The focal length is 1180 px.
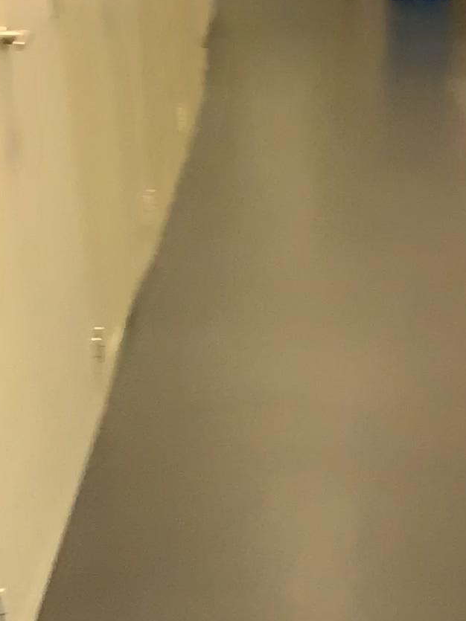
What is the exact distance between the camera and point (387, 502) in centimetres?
239

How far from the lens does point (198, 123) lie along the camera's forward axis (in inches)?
200

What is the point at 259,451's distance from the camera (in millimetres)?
2605

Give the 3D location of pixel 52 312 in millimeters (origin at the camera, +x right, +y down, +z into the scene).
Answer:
(-358, 5, 2354)

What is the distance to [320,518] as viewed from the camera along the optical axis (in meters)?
2.35

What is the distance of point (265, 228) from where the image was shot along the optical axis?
391 cm

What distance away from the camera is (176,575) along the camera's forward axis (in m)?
2.21

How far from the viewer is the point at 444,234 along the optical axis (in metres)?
3.78

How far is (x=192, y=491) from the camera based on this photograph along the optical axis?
8.12ft

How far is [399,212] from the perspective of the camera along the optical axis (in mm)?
3983
